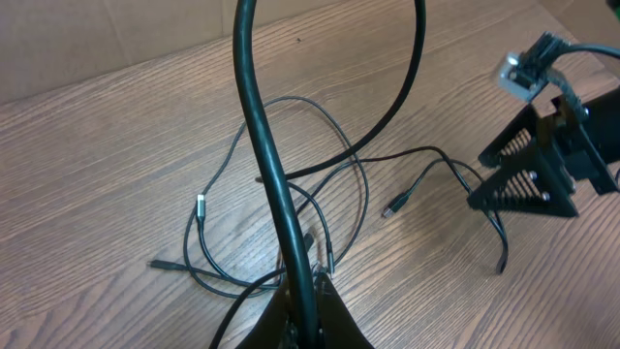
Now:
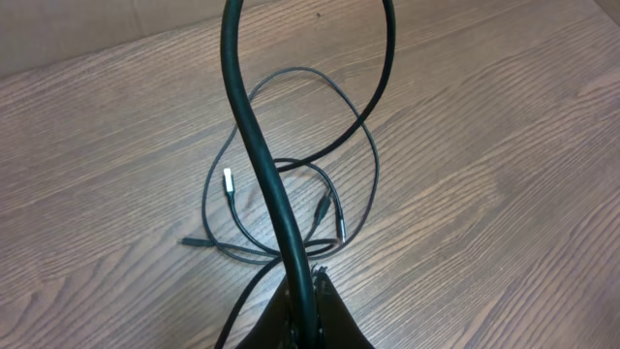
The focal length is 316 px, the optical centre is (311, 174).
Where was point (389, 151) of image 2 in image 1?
[372, 169]
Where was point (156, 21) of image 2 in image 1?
[139, 51]
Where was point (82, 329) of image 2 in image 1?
out of view
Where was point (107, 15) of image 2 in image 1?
[90, 46]
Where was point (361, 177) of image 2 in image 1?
[346, 196]
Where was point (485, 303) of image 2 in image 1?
[473, 316]
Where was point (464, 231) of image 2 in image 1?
[448, 245]
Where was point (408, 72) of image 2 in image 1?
[387, 92]
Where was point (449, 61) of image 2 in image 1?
[425, 80]
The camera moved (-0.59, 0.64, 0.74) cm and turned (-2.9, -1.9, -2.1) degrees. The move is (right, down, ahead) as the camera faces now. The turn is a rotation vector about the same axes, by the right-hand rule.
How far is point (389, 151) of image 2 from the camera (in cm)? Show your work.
Same point in image 1: (372, 169)
Lens distortion: small
Without the rotation = (372, 169) rotated by (2.9, 1.9, 2.1) degrees = (384, 155)
Shift in x = 384 - 389 = -5 px, too small to triangulate
Depth by eye ≈ 45.0 cm
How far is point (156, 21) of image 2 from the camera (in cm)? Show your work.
Same point in image 1: (139, 51)
Lens distortion: small
Without the rotation = (139, 51) rotated by (2.9, 1.9, 2.1) degrees = (154, 28)
Shift in y = 28 - 21 = 7 px, too small to triangulate
Depth by eye ≈ 42.2 cm
